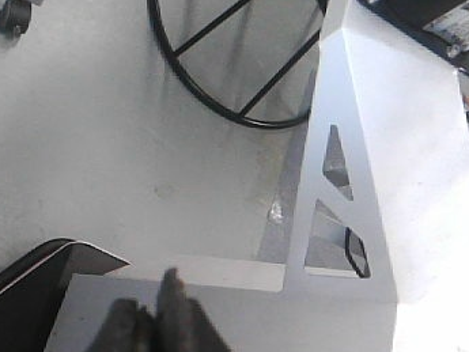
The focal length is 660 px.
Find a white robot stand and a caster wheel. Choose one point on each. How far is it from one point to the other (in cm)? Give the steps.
White robot stand: at (390, 171), depth ≈ 44.2 cm
Caster wheel: at (11, 16), depth ≈ 102.4 cm
Gap across the image ≈ 45.8 cm
Depth gap = 102.4 - 44.2 = 58.2 cm
Distance = √(gap across the image² + depth gap²) = √(45.8² + 58.2²) = 74.1 cm
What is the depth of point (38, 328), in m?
0.879
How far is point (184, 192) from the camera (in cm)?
114.4
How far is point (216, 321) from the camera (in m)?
0.597
